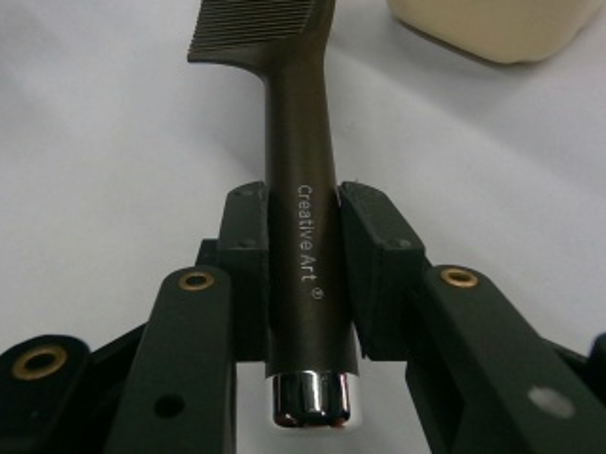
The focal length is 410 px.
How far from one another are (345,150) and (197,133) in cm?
6.6

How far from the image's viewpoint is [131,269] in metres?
0.149

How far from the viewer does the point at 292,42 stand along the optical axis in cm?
12.6

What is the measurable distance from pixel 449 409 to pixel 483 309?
1.6cm

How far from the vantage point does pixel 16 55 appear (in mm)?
225

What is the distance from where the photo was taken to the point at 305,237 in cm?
8.5

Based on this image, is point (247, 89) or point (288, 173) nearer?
point (288, 173)

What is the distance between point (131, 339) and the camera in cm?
6.6

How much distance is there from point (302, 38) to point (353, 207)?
6.9cm

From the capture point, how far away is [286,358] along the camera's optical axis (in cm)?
7.3

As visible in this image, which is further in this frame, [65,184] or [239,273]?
[65,184]

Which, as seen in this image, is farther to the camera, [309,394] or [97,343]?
[97,343]

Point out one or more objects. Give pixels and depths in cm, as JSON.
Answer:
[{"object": "round handle", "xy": [303, 235], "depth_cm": 8.5}]

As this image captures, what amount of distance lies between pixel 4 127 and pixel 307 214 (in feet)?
0.628

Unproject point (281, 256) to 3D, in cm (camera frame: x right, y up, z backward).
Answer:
(-0.5, -0.6, -8.4)

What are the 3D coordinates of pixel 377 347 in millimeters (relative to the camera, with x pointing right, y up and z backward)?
(13, -22, -76)

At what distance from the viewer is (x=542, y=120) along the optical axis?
16.8cm

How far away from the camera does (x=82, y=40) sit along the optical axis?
226mm
